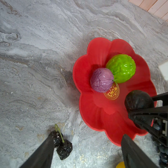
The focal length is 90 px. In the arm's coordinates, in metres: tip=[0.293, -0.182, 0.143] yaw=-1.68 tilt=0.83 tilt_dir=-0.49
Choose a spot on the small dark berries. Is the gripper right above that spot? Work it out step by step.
Small dark berries: pixel (64, 148)
Where the gripper would land: (64, 127)
Offset right in the picture ≈ -0.001 m
Offset up in the picture ≈ -0.033 m
Picture right, in the arm's axes = (cos(yaw), sin(yaw)) = (cos(-1.68), sin(-1.68)) = (-0.109, -0.994)
Picture up, in the arm's axes = (-sin(yaw), cos(yaw)) = (0.994, -0.109)
Move = offset right × picture right + offset up × picture up = -0.001 × (-0.109, -0.994) + (-0.033) × (0.994, -0.109) = (-0.033, 0.005) m
Target = tip + move = (0.293, -0.182) + (-0.033, 0.005) = (0.260, -0.177) m
Length of the move = √((-0.033)² + 0.005²) = 0.033 m
Lined up (within 0.02 m)? 0.033 ≥ 0.02, so no
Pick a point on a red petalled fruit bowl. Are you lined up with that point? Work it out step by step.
Red petalled fruit bowl: pixel (95, 113)
Where the gripper would land: (64, 127)
Offset right in the picture ≈ 0.070 m
Offset up in the picture ≈ 0.028 m
Picture right, in the arm's axes = (cos(yaw), sin(yaw)) = (cos(-1.68), sin(-1.68)) = (-0.109, -0.994)
Picture up, in the arm's axes = (-sin(yaw), cos(yaw)) = (0.994, -0.109)
Move = offset right × picture right + offset up × picture up = 0.070 × (-0.109, -0.994) + 0.028 × (0.994, -0.109) = (0.020, -0.073) m
Target = tip + move = (0.293, -0.182) + (0.020, -0.073) = (0.313, -0.255) m
Length of the move = √(0.020² + (-0.073)²) = 0.076 m
Lined up (within 0.02 m)? 0.076 ≥ 0.02, so no
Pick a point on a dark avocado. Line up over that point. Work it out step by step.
Dark avocado: pixel (138, 100)
Where the gripper would land: (64, 127)
Offset right in the picture ≈ 0.142 m
Offset up in the picture ≈ 0.052 m
Picture right, in the arm's axes = (cos(yaw), sin(yaw)) = (cos(-1.68), sin(-1.68)) = (-0.109, -0.994)
Picture up, in the arm's axes = (-sin(yaw), cos(yaw)) = (0.994, -0.109)
Move = offset right × picture right + offset up × picture up = 0.142 × (-0.109, -0.994) + 0.052 × (0.994, -0.109) = (0.036, -0.147) m
Target = tip + move = (0.293, -0.182) + (0.036, -0.147) = (0.329, -0.329) m
Length of the move = √(0.036² + (-0.147)²) = 0.151 m
Lined up before the move (within 0.02 m)? 0.151 ≥ 0.02, so no
